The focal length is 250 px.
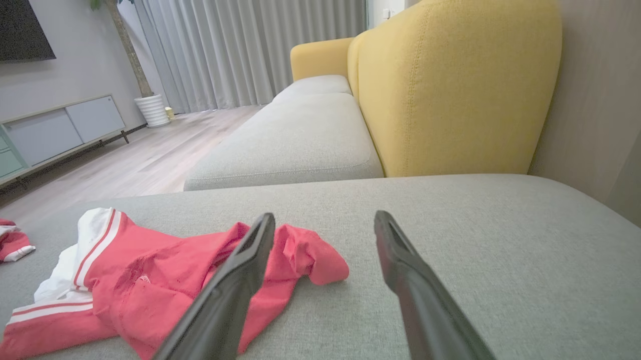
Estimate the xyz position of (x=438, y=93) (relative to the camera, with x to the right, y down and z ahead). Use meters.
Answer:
(0.229, -0.208, 0.473)

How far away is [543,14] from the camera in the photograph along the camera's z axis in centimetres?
40.3

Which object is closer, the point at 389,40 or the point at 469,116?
the point at 469,116

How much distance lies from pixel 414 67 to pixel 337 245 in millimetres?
392

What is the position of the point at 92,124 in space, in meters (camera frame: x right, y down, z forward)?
(-2.068, -0.686, 2.158)

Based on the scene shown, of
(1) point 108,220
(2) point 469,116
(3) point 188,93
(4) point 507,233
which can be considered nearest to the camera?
(4) point 507,233

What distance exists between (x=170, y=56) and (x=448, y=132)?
424.1 cm

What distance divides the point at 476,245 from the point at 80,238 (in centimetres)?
49.9

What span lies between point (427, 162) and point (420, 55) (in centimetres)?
21.6

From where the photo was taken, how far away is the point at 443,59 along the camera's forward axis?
0.445 metres

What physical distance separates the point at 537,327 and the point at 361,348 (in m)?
0.148

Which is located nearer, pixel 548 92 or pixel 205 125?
pixel 548 92

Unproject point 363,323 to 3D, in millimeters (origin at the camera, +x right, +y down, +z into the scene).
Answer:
(38, 110, 217)

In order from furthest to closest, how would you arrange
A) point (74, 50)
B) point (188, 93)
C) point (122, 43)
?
point (188, 93) > point (122, 43) > point (74, 50)

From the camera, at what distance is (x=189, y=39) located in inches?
130.97

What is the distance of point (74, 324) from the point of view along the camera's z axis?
22.8 cm

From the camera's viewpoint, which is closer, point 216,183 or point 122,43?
point 216,183

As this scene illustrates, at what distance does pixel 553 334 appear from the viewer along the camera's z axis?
0.631ft

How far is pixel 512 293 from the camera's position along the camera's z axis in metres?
0.226

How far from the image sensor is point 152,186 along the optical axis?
4.905ft

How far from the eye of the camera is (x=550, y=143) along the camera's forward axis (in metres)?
0.499

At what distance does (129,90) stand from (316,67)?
92.07 inches

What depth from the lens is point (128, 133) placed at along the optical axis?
297.1 centimetres
